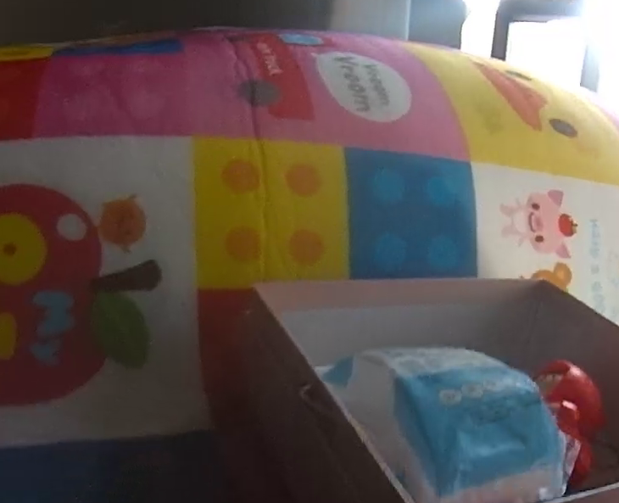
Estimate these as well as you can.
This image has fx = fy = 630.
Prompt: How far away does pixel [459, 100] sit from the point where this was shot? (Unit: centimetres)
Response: Estimated at 48.5 centimetres.

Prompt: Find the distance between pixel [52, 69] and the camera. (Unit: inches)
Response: Roughly 15.8 inches from the viewpoint.

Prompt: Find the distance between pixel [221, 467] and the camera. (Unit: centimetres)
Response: I'd estimate 28.5 centimetres.

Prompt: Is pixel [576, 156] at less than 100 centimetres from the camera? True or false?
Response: True

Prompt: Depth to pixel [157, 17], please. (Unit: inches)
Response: It's about 45.1 inches away.

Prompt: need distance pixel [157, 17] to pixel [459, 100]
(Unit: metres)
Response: roughly 0.844 metres

